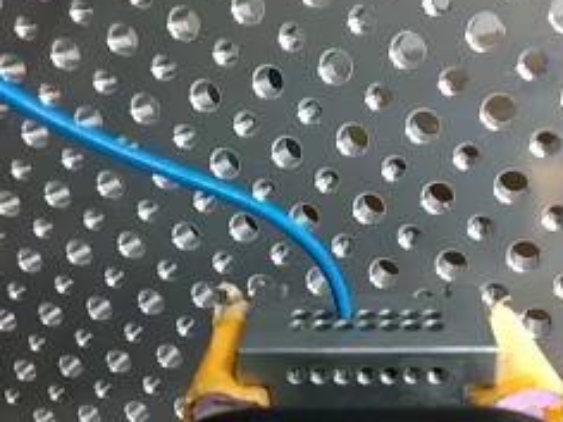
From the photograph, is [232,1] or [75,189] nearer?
[232,1]

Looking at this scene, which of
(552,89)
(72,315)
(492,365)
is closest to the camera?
(492,365)

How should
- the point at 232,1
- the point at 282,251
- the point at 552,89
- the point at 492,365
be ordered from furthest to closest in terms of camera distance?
1. the point at 282,251
2. the point at 232,1
3. the point at 552,89
4. the point at 492,365

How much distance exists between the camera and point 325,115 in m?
0.198

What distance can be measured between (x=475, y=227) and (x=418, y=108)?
0.037 metres

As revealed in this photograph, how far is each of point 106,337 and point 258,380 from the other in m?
0.148

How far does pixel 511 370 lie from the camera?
0.110 metres

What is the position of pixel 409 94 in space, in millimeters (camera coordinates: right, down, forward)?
(34, -31, 188)

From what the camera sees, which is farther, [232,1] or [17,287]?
[17,287]

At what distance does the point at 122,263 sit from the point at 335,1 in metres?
0.109

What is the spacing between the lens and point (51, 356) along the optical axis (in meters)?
0.261

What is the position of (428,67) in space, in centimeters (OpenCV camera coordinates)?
(3.8, -3.7, 18.4)

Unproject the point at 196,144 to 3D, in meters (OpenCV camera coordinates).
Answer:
(-0.025, -0.020, 0.215)

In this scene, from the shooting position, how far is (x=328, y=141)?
0.200 meters

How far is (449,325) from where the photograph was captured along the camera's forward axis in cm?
11.4

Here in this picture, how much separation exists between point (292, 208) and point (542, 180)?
71mm

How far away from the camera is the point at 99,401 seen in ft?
0.855

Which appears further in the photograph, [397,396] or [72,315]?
[72,315]

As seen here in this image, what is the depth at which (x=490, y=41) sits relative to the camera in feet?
0.584

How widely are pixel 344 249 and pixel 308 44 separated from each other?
0.060 meters

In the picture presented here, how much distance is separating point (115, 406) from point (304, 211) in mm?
104

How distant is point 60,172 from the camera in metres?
0.235

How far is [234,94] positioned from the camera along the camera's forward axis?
0.206 metres
